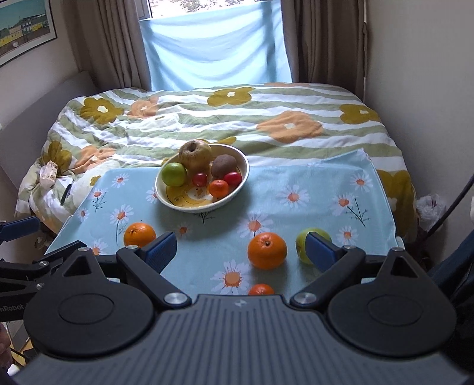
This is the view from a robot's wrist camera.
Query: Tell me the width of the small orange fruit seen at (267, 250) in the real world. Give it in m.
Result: 0.056 meters.
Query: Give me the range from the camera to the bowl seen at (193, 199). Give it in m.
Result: 0.429 meters.
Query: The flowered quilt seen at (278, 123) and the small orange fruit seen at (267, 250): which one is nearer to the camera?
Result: The small orange fruit.
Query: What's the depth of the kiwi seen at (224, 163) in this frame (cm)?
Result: 44.5 centimeters.
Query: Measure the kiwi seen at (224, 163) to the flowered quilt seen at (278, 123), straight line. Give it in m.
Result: 0.594 meters.
